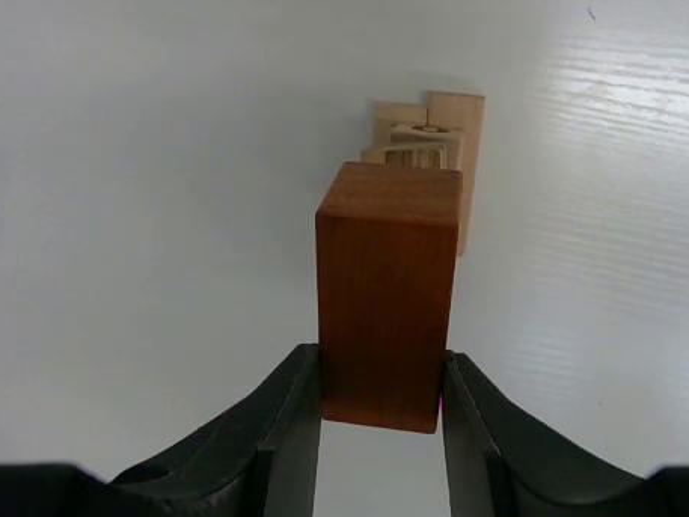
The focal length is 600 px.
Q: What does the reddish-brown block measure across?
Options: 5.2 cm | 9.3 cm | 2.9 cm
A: 2.9 cm
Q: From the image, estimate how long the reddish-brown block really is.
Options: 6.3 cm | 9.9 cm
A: 6.3 cm
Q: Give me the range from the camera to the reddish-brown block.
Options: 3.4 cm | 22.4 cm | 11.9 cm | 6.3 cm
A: 11.9 cm
